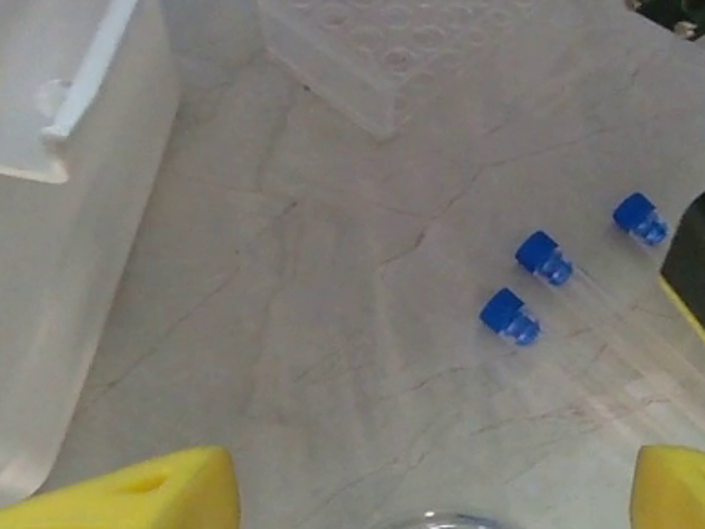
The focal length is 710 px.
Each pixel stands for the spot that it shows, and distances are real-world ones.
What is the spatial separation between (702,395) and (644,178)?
0.318ft

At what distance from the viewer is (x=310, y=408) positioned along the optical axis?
25.8 centimetres

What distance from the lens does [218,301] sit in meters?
0.278

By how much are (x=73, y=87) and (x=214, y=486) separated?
8.0 cm

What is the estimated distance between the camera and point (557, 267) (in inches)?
10.62

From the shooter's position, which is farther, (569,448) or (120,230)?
(120,230)

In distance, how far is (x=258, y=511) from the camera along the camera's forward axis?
0.243m

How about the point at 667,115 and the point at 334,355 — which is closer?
the point at 334,355

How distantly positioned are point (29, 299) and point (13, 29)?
0.268 feet

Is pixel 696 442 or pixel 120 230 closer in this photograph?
pixel 696 442

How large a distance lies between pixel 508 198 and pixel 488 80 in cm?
6.6

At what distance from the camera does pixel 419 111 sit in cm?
31.8

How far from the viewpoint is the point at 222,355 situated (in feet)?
0.880

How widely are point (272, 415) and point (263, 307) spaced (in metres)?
0.042

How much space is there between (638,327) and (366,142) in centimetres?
13.7

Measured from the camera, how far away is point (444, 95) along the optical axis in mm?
322

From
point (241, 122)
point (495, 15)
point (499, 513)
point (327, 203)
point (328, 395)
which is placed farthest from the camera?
point (495, 15)

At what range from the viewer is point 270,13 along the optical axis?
0.997 feet

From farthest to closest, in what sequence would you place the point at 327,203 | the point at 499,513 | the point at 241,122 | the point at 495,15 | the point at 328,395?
the point at 495,15 → the point at 241,122 → the point at 327,203 → the point at 328,395 → the point at 499,513

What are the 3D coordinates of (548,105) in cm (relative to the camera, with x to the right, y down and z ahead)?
(9.0, -7.3, 31.8)

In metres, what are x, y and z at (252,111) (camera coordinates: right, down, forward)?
(-0.044, -0.069, 0.321)

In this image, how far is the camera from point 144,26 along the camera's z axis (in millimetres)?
253

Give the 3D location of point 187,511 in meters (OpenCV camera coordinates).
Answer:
(-0.018, 0.026, 0.081)
